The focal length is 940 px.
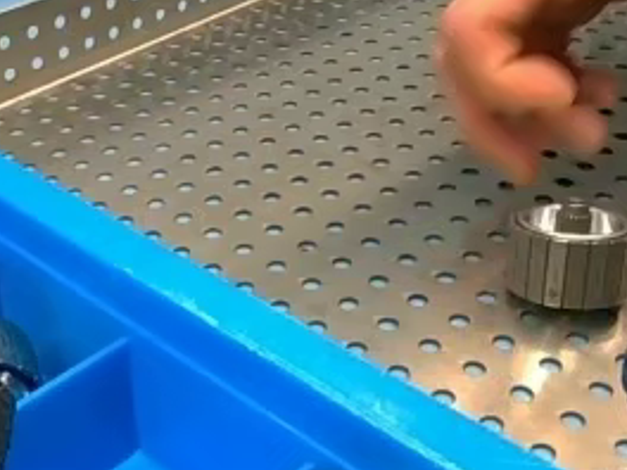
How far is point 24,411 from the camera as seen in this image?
0.619 ft

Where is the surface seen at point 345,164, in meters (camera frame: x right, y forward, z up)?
(0.011, 0.345, 0.025)

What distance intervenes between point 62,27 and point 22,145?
0.07 metres

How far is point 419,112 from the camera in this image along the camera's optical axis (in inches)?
15.02

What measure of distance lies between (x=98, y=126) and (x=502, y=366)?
0.633 feet

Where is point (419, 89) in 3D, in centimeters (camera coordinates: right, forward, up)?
(4.2, 39.5, 6.0)

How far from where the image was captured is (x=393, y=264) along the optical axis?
294 millimetres

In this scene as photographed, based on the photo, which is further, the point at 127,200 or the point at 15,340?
the point at 127,200

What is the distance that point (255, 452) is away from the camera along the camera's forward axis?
0.19 meters

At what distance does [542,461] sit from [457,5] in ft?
0.60

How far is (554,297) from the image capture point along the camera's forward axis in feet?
0.90

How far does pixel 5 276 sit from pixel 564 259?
0.15m

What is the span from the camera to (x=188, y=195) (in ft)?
1.06

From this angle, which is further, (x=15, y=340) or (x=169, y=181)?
(x=169, y=181)

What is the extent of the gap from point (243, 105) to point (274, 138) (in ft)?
0.11

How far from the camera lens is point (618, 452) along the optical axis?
0.24 metres

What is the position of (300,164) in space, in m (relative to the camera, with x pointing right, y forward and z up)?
(-0.006, 0.344, 0.025)

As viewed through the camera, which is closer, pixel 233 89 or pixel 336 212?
pixel 336 212

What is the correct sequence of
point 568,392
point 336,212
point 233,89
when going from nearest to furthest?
point 568,392 → point 336,212 → point 233,89

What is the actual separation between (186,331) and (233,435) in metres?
0.02

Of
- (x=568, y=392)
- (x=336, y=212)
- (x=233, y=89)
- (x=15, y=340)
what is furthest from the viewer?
(x=233, y=89)

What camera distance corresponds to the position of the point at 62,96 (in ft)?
1.30

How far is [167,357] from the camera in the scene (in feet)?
0.64
